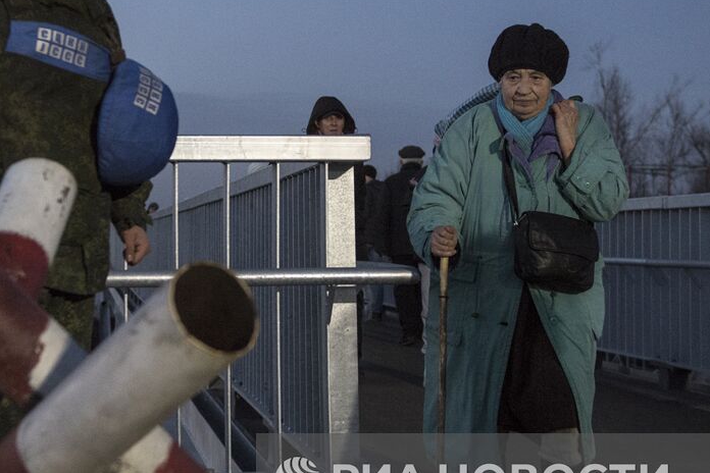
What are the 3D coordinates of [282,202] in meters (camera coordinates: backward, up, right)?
(-5.52, 0.16, -0.35)

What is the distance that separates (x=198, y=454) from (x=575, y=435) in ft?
7.47

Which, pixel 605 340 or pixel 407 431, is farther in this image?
pixel 605 340

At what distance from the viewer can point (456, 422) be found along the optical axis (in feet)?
15.5

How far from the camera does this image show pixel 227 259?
16.6ft

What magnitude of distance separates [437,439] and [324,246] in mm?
898

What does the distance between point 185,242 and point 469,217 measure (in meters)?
4.80

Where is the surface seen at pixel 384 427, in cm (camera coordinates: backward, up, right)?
(-850, -137, 20)

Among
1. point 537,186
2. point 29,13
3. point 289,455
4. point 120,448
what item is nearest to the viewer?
point 120,448

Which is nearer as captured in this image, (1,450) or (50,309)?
(1,450)

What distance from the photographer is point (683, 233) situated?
10663 millimetres

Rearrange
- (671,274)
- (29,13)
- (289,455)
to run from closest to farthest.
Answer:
(29,13)
(289,455)
(671,274)

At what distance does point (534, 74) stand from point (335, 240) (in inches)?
40.9

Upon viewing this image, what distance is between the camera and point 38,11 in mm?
3015

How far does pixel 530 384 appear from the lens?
4568 millimetres

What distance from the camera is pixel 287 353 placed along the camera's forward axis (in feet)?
18.6

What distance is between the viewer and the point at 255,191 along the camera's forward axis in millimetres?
6059

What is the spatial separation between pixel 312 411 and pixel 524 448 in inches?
36.8

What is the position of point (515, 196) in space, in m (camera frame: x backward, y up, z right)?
(-4.66, 0.16, 0.63)

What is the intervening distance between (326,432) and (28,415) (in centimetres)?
333

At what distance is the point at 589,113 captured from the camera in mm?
4668

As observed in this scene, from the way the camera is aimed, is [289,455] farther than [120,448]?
Yes

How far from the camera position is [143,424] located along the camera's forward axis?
4.61ft
